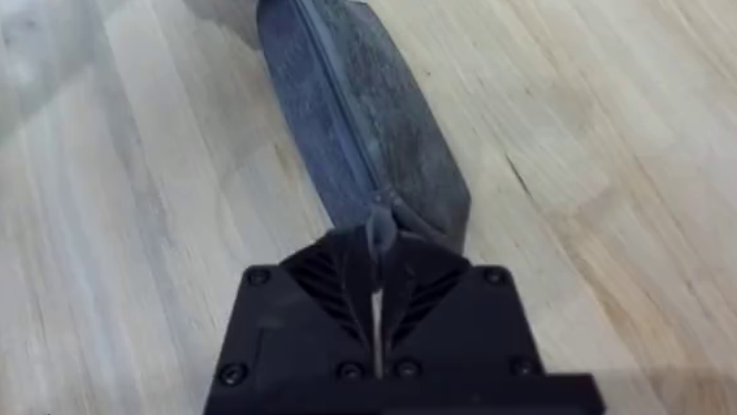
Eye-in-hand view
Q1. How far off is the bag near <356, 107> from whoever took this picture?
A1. 23.5 cm

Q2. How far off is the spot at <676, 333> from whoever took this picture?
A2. 25.8 cm

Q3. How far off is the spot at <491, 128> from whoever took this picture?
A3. 31.0 cm

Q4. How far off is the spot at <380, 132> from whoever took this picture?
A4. 23.5 cm

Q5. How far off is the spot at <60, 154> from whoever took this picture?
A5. 37.7 cm

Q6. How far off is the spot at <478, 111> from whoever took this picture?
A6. 31.5 cm

